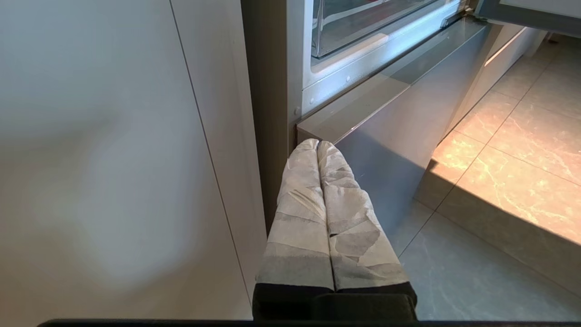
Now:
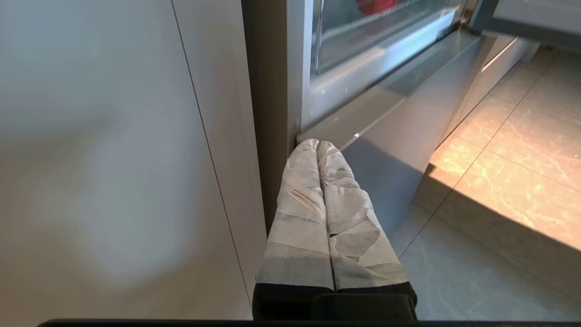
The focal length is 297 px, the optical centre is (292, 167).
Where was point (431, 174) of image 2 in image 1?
[433, 170]
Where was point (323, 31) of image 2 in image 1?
[324, 14]
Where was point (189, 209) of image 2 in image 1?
[184, 198]
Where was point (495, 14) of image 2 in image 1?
[502, 1]
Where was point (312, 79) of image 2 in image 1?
[313, 64]
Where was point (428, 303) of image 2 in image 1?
[430, 300]
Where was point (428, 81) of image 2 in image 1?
[433, 70]
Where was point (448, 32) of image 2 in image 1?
[453, 20]
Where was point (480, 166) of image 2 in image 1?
[483, 162]
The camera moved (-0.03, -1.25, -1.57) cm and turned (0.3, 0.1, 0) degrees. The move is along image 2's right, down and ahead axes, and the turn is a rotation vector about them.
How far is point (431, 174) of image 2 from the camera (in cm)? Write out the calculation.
Match in image 1: (433, 170)
Lens distortion: small
Corrected for the turn = (433, 170) rotated by (-0.3, -0.1, 0) degrees = (432, 172)
Disparity in y = 172 − 174 = -2 px, too small to triangulate
Depth ≈ 141.8 cm
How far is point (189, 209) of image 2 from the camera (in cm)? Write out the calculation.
Match in image 1: (184, 198)
Lens distortion: small
Corrected for the turn = (184, 198) rotated by (-0.3, -0.1, 0) degrees = (183, 200)
Disparity in y = 200 − 209 = -9 px, too small to triangulate
Depth ≈ 32.9 cm
